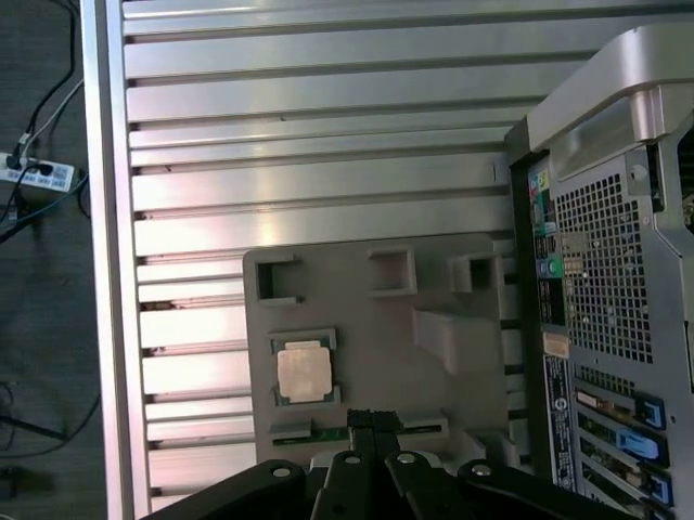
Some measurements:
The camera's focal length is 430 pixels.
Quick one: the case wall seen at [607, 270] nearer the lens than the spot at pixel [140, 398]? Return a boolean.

true

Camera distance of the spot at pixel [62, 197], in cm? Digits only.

117.3

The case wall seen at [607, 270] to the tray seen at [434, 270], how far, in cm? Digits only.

13.6

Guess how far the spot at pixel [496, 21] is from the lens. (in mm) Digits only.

386

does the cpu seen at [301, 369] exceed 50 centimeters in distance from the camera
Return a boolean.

false

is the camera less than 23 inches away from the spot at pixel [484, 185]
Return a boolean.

true

